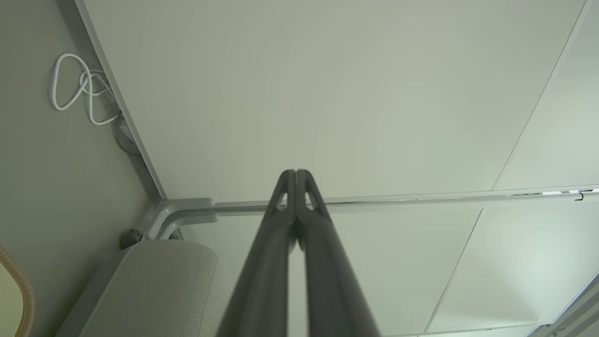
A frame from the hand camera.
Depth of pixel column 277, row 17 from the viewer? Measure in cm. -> 56.6
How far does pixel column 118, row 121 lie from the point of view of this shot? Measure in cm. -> 74.9
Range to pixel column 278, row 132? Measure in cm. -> 74.5
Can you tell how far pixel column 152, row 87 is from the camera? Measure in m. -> 0.656
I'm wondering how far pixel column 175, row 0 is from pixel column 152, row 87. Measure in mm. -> 227
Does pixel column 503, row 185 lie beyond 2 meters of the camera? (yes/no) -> No.
